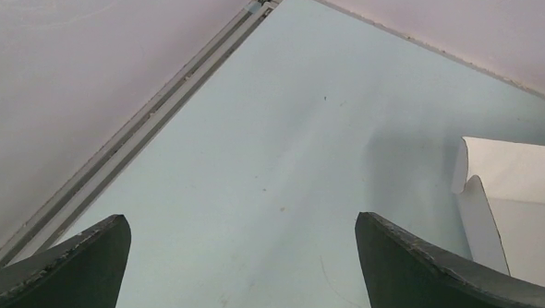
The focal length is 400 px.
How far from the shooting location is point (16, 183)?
38.1 cm

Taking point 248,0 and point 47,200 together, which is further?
point 248,0

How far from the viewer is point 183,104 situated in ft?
1.613

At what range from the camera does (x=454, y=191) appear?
0.412 m

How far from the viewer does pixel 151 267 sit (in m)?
0.366

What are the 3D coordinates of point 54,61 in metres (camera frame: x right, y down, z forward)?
(-0.204, -0.087, 0.362)

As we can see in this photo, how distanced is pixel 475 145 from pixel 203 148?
0.287 metres

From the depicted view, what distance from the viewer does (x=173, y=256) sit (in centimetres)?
37.6

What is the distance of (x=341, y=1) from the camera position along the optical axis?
0.650 metres

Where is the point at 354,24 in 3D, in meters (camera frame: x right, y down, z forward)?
(0.120, -0.193, 0.613)

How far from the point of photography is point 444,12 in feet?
1.909

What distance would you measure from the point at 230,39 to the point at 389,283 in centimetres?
54.6

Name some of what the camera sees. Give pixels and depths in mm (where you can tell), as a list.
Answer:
- aluminium rail (156,110)
- box lid (535,174): 444 mm

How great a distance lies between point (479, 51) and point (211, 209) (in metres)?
0.451

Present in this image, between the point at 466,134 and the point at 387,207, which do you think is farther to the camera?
the point at 466,134

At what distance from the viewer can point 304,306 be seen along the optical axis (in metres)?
0.366

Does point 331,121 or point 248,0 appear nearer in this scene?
point 331,121

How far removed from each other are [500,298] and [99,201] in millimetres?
395
